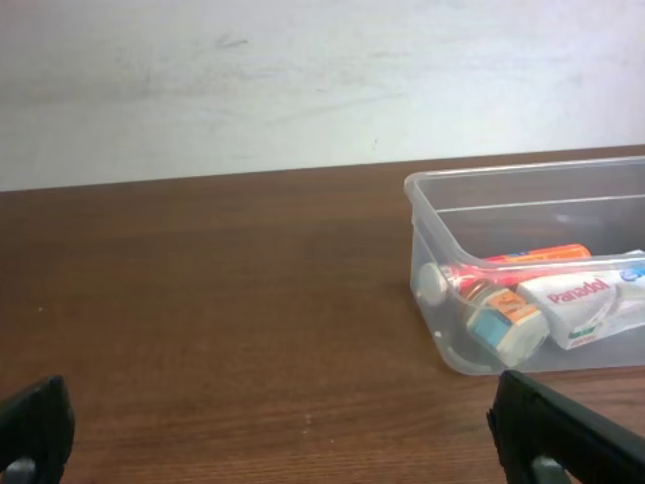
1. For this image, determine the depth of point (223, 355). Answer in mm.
323 millimetres.
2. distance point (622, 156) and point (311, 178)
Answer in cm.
44 centimetres.
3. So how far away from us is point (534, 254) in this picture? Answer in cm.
38 centimetres.
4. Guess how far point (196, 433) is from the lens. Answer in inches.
11 inches.
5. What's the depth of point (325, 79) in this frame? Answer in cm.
57 centimetres.
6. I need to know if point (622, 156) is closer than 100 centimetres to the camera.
Yes.
